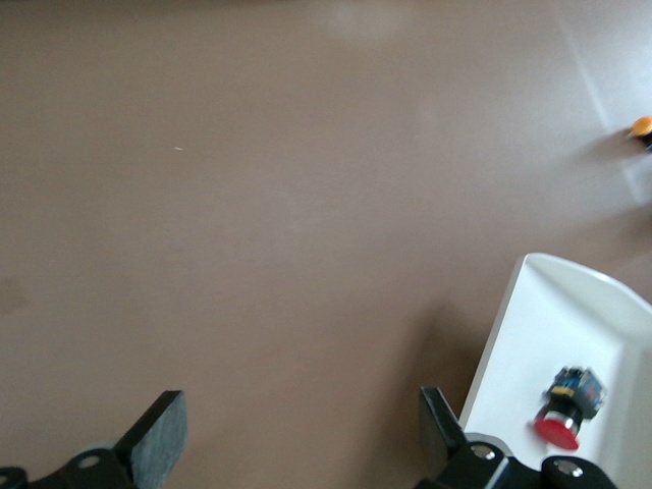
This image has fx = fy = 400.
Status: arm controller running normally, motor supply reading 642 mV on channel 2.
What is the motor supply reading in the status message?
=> 642 mV
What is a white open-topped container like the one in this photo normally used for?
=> It is used for holding or sorting small items.
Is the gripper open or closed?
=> Open
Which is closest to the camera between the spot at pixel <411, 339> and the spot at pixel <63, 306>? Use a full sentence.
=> The nearer to the camera, of the spot at pixel <411, 339> and the spot at pixel <63, 306>, is the spot at pixel <63, 306>.
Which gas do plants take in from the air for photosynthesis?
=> Carbon dioxide
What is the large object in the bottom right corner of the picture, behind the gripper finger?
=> A white tray or bin
